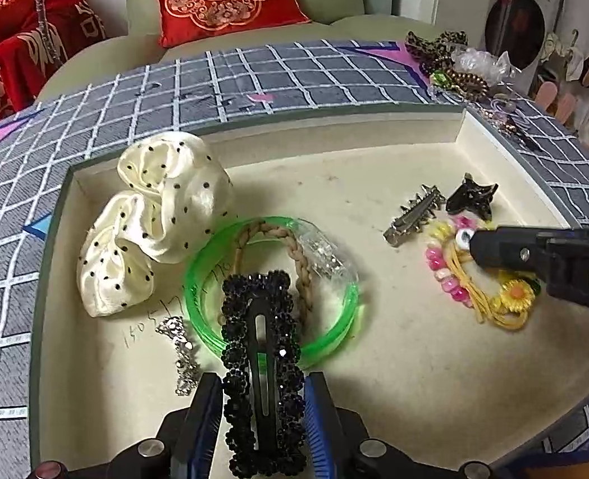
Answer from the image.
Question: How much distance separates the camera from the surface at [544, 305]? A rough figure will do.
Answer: 16 centimeters

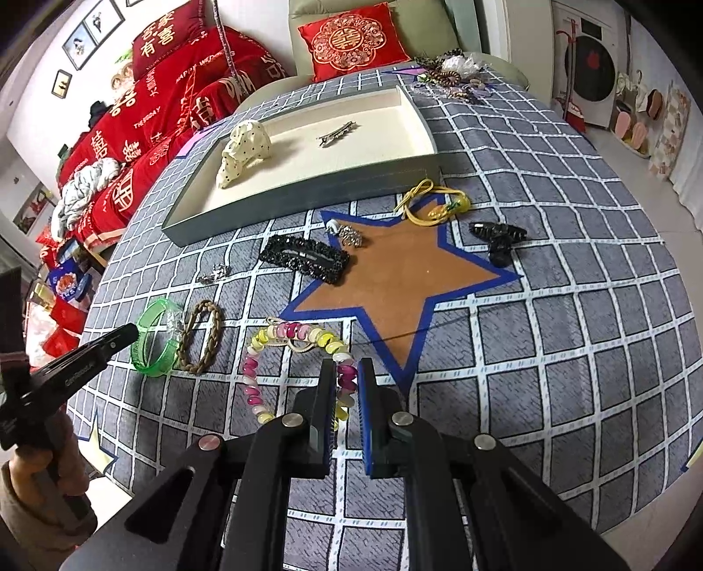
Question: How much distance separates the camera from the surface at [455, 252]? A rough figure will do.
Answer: 17 centimeters

